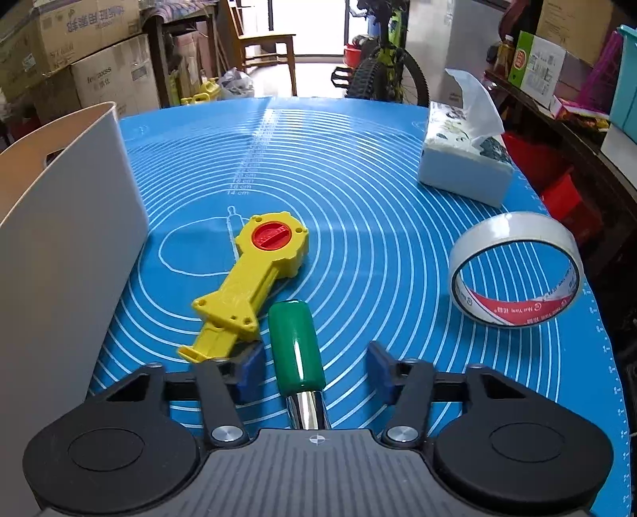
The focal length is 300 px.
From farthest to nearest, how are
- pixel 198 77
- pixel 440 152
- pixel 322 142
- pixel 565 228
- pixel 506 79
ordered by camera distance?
pixel 198 77
pixel 506 79
pixel 322 142
pixel 440 152
pixel 565 228

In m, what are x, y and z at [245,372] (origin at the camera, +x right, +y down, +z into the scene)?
(-0.025, 0.033, 0.100)

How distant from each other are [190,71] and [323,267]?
1.488 m

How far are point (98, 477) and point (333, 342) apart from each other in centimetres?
14.4

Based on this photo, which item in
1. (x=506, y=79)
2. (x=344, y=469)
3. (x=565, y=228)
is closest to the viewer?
(x=344, y=469)

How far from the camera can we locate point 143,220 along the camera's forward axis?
0.202 metres

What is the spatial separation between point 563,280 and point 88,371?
0.996 ft

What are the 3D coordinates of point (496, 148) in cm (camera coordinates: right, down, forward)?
(16.7, -12.3, 22.0)

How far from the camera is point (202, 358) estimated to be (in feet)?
0.452

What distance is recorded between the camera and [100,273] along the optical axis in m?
0.152

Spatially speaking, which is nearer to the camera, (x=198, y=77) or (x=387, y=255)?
(x=387, y=255)

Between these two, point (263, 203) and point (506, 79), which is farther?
point (506, 79)

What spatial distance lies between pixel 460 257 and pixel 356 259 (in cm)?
7.7

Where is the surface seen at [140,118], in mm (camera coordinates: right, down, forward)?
(-319, -292, 409)

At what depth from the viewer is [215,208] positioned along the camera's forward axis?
242 mm

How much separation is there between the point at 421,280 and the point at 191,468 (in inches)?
7.21

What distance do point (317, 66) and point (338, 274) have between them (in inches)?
108.94

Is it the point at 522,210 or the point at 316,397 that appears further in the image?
the point at 522,210

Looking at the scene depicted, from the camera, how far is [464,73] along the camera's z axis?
21.4cm

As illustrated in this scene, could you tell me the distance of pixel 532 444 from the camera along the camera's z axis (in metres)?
0.044

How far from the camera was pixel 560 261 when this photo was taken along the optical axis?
0.695 feet

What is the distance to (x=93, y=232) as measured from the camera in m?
0.140

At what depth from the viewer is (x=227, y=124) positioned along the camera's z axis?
1.158 ft
